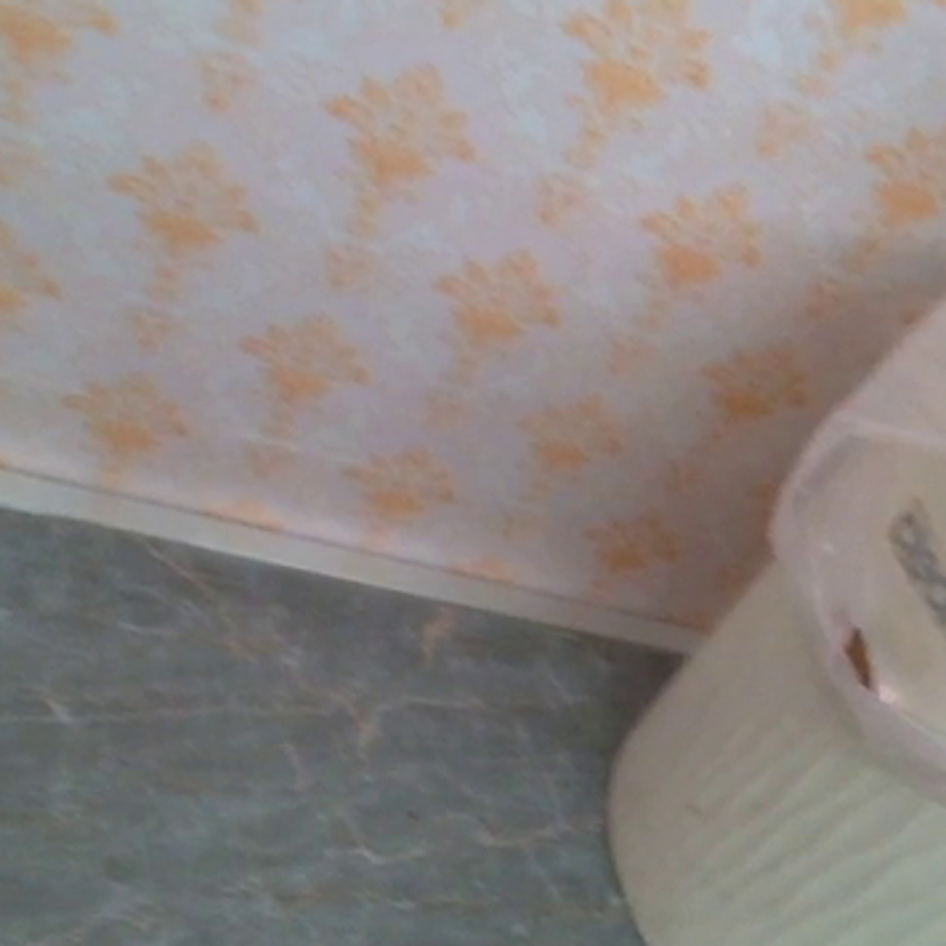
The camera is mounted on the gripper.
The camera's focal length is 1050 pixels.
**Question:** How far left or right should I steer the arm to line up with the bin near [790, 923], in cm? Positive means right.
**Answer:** 13

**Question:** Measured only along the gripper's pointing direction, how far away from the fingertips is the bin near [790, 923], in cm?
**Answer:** 22

